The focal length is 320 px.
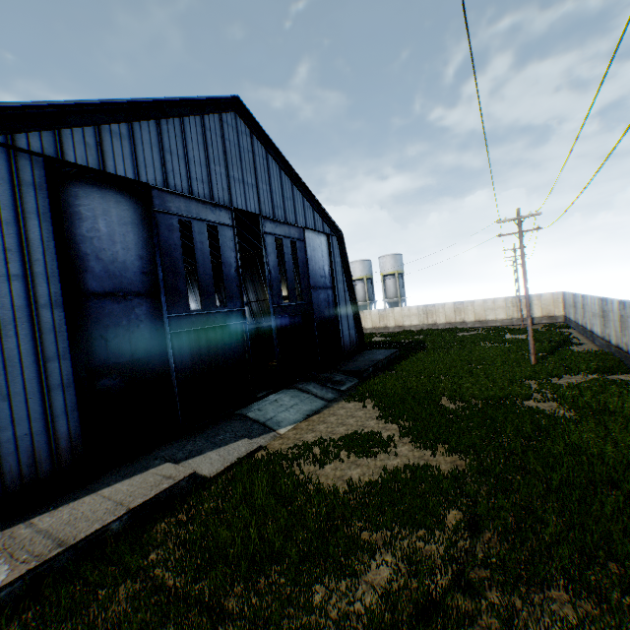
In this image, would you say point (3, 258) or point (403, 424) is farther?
point (403, 424)

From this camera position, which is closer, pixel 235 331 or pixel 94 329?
pixel 94 329

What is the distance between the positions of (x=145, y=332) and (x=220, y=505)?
24.7ft

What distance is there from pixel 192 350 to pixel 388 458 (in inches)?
365

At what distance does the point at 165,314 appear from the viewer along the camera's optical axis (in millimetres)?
13102

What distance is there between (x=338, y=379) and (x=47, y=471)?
14.9 metres

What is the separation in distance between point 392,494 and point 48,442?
1040 cm

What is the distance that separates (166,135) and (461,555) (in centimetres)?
1775

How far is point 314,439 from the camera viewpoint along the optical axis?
42.5 ft

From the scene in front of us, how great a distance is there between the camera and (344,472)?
10.2 meters

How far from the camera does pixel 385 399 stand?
52.7ft

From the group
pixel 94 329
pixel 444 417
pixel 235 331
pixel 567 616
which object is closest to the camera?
pixel 567 616

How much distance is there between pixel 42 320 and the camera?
32.2 ft

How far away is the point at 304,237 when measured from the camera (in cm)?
2275

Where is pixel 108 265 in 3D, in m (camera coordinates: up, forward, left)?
(1.90, 12.05, 7.89)

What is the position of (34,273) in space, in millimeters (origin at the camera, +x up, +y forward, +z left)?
(1296, 9758, 8675)

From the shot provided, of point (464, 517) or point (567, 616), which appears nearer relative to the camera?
point (567, 616)

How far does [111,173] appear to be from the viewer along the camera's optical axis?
1187 cm

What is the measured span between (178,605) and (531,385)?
57.8 feet

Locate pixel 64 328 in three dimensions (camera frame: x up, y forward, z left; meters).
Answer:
(-0.43, 10.28, 8.18)

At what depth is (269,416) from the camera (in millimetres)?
15156

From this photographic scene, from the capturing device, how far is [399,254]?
177ft

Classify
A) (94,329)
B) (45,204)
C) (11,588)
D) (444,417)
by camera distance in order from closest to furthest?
(11,588) → (45,204) → (94,329) → (444,417)
